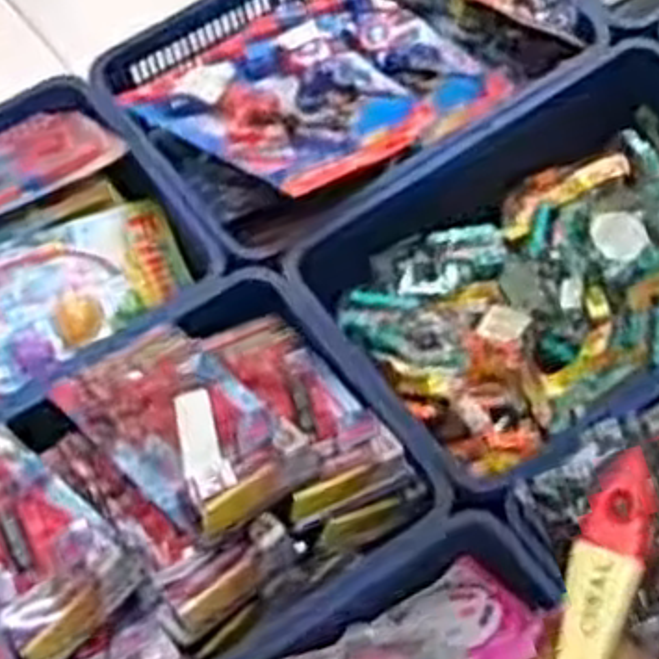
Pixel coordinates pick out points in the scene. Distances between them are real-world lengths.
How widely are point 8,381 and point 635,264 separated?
30.90 inches

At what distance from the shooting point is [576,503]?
1.368m

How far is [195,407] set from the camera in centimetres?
140.8

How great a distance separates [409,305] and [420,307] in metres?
0.015

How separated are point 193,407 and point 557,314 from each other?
0.507 m

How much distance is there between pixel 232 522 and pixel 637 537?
90.6 centimetres

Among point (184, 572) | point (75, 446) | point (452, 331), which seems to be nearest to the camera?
point (184, 572)

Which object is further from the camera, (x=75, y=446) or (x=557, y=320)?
(x=557, y=320)

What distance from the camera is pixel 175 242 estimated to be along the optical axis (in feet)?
5.559

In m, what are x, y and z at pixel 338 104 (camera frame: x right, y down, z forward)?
(0.013, -0.287, 1.687)

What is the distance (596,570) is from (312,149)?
1197 millimetres

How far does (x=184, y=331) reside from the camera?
1505 mm

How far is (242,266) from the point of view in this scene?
1.603 m

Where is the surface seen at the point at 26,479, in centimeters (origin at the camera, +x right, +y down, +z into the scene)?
(-33.1, 16.6, 142.5)

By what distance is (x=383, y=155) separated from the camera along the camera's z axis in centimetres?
167.8

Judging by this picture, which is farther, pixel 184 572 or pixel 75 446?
pixel 75 446

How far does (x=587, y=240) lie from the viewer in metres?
1.652

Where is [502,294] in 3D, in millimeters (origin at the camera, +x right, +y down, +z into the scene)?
(224, -45, 1669)

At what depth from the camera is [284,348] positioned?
61.42 inches

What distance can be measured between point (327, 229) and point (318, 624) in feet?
1.692

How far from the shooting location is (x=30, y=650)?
1295 mm

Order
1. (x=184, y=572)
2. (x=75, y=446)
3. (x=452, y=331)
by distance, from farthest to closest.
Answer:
1. (x=452, y=331)
2. (x=75, y=446)
3. (x=184, y=572)
